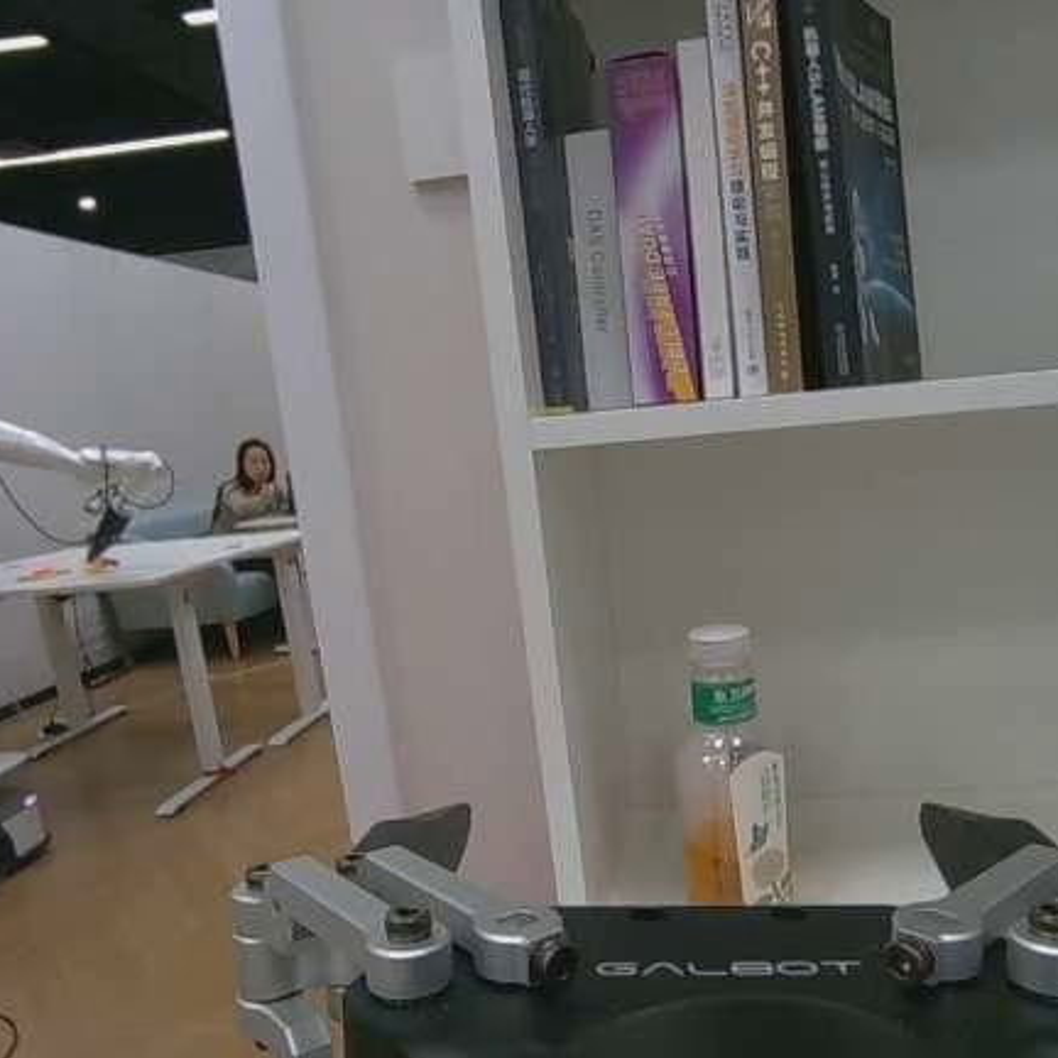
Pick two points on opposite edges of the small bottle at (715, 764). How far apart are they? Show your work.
Physical size ≈ 7.1 cm
Endpoints: (675, 768), (783, 760)
Size in pixels = sqrt((783 - 675)^2 + (768 - 760)^2) = 108 px
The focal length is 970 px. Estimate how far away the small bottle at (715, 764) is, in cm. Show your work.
Depth = focal length * physical size / size in pixels = 970 * 7.1 / 108 = 63.8 cm
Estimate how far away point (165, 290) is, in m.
5.42
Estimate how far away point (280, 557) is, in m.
3.78
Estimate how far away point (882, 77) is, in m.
0.68
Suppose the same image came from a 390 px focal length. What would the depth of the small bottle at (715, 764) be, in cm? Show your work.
Depth = focal length * physical size / size in pixels = 390 * 7.1 / 108 = 25.6 cm
